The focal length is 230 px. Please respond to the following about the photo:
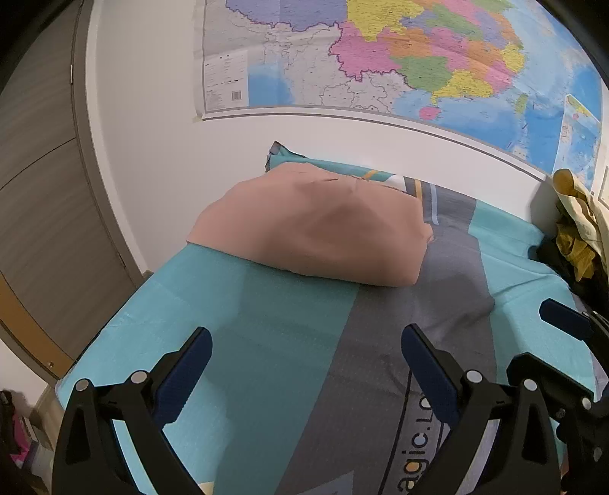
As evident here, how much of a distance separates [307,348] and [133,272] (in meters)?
1.235

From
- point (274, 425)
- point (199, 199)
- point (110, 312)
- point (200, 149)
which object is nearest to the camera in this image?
point (274, 425)

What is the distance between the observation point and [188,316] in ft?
0.635

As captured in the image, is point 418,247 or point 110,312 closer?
point 418,247

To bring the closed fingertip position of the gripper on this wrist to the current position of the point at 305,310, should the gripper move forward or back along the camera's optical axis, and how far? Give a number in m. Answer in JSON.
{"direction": "forward", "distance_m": 0.079}

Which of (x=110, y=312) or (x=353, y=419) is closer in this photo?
(x=353, y=419)

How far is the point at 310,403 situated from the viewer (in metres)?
0.144

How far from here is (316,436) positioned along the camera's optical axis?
12.5 centimetres

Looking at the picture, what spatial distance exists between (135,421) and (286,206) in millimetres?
270

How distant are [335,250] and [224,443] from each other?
193 mm

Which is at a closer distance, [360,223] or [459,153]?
[360,223]

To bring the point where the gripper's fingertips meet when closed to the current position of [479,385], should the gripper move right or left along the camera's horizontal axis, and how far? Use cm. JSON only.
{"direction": "right", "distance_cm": 5.9}

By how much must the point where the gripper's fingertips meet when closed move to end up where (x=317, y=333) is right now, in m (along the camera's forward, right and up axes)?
(0.060, 0.011, -0.027)

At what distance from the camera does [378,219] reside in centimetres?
24.0

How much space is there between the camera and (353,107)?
0.340 metres

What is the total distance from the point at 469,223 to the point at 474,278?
156mm

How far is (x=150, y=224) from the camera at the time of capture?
854 mm

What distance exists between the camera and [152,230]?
871 mm

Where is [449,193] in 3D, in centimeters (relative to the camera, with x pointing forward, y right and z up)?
(34.6, 25.6, 11.7)

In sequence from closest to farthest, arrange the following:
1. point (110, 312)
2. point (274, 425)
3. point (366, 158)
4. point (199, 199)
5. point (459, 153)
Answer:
1. point (274, 425)
2. point (459, 153)
3. point (366, 158)
4. point (199, 199)
5. point (110, 312)

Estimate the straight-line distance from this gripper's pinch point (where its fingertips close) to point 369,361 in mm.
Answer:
80

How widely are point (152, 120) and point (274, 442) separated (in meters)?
0.828

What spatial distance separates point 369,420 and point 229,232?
0.241 m

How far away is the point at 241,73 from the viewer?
1.200 feet

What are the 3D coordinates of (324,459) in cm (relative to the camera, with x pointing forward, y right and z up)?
(11.2, 1.4, -13.0)

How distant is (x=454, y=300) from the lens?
8.57 inches

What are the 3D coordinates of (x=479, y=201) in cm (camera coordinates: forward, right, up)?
(32.9, 31.6, 10.5)
